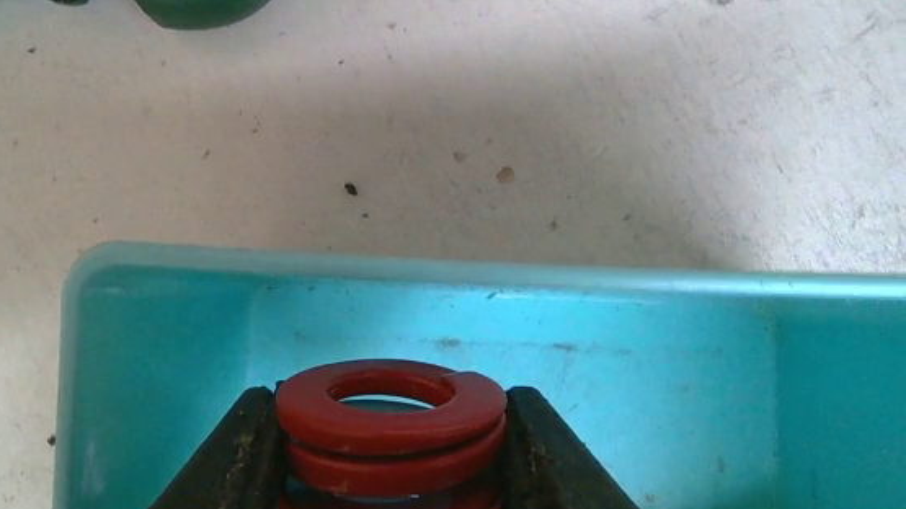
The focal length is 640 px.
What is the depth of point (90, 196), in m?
0.164
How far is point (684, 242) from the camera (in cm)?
15.5
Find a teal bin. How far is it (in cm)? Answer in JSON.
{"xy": [737, 398], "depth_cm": 14.8}
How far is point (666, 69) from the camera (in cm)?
15.8
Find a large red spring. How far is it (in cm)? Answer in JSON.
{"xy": [392, 496], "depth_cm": 7.4}
